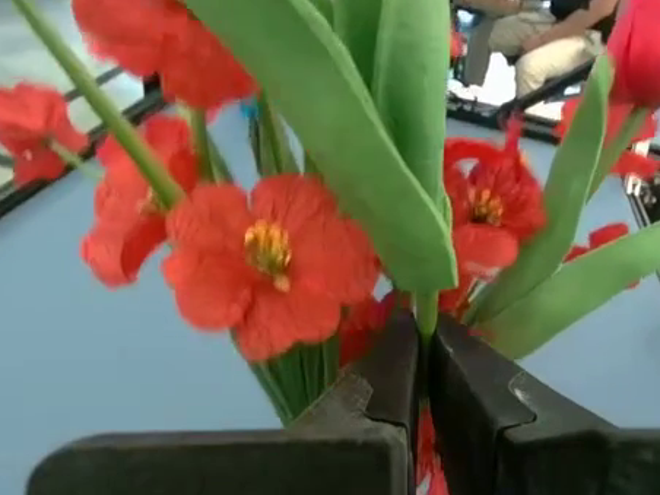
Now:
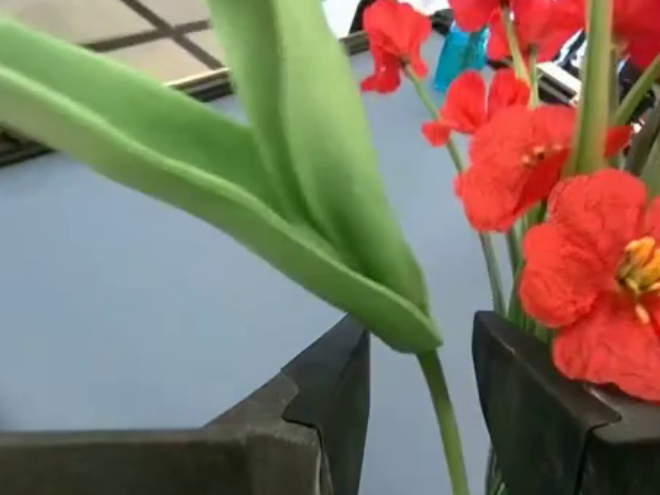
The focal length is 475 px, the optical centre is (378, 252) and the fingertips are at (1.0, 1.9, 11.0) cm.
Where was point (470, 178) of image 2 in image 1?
[96, 237]
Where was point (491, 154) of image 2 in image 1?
[114, 207]
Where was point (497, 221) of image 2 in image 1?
[127, 272]
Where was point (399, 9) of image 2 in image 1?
[18, 95]
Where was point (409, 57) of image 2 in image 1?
[50, 134]
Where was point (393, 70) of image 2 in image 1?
[43, 152]
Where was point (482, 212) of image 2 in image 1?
[113, 267]
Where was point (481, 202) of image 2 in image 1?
[109, 258]
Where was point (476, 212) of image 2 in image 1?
[107, 269]
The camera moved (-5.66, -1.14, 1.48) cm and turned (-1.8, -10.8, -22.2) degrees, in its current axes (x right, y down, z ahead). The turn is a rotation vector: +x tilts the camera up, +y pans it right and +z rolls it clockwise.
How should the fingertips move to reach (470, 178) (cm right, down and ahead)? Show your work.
Match in image 1: (96, 237)
Lens distortion: small
Corrected for the turn = (96, 237) rotated by (1.8, 10.8, 22.2) degrees = (230, 143)
Parallax in x = 230 - 470 = -240 px
Pixels from centre = 230 - 378 = -148 px
Depth = (focal length × move right - pixels from centre × move ahead) / parallax = (475 × (-5.66) - (-148) × 1.48) / (-240) = (-2688.5 - (-219.04)) / (-240) = -2469.46 / (-240) = 10.3 cm
Right of the camera = (x - centre x) × depth / focal length = (470 - 378) × 10.3 / 475 = 2.0 cm
Down from the camera = (y - centre y) × depth / focal length = (178 - 252) × 10.3 / 475 = -1.6 cm
Offset = (right, down, depth) - fingertips = (2.0, -1.6, 10.3) - (1.0, 1.9, 11.0) = (1.0, -3.5, -0.7) cm
Between the fingers? no
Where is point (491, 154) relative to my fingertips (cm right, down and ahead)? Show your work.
Match in image 1: (114, 207)
Lens distortion: small
Corrected for the turn = (114, 207) rotated by (1.8, 10.8, 22.2) degrees = (254, 123)
Parallax in x = 254 - 491 = -237 px
Pixels from centre = 254 - 378 = -124 px
Depth = (focal length × move right - pixels from centre × move ahead) / parallax = (475 × (-5.66) - (-124) × 1.48) / (-237) = (-2688.5 - (-183.52)) / (-237) = -2504.98 / (-237) = 10.6 cm
Right of the camera = (x - centre x) × depth / focal length = (491 - 378) × 10.6 / 475 = 2.5 cm
Down from the camera = (y - centre y) × depth / focal length = (154 - 252) × 10.6 / 475 = -2.2 cm
Offset = (right, down, depth) - fingertips = (2.5, -2.2, 10.6) - (1.0, 1.9, 11.0) = (1.5, -4.1, -0.4) cm
Between the fingers? no
